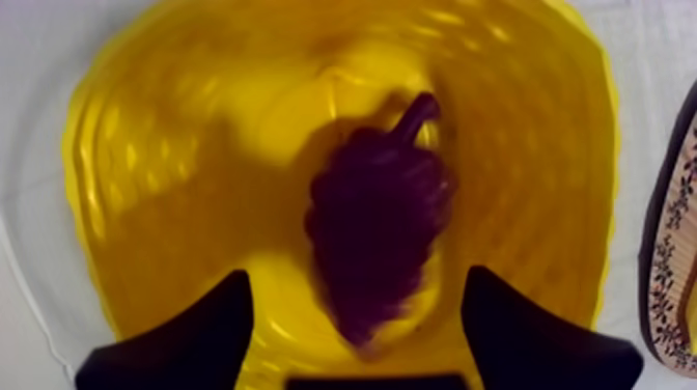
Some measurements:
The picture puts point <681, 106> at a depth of 199 mm.
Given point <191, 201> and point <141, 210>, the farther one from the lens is point <191, 201>.
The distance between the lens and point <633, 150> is 212 mm.
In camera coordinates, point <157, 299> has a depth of 166 mm.
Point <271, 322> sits 256 mm from the camera.
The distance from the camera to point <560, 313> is 142 mm.
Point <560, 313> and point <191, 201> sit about 182 mm from each other.
